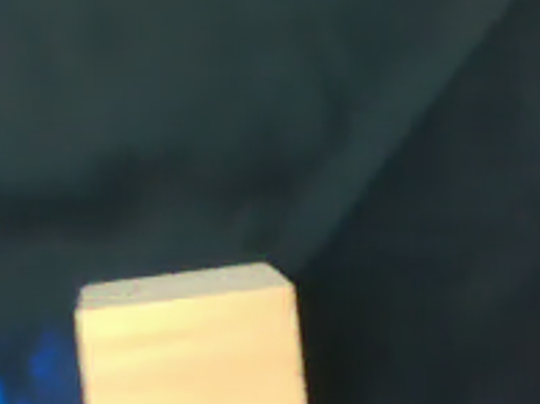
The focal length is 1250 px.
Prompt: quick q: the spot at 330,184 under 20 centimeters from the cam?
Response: No.

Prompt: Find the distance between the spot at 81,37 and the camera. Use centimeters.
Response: 35.5 centimeters.

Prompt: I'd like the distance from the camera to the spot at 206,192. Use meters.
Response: 0.364 meters.

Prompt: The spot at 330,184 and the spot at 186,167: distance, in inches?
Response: 1.7 inches.

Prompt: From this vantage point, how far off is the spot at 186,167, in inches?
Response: 14.3 inches.

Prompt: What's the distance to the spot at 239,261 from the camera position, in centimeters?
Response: 36.7 centimeters.

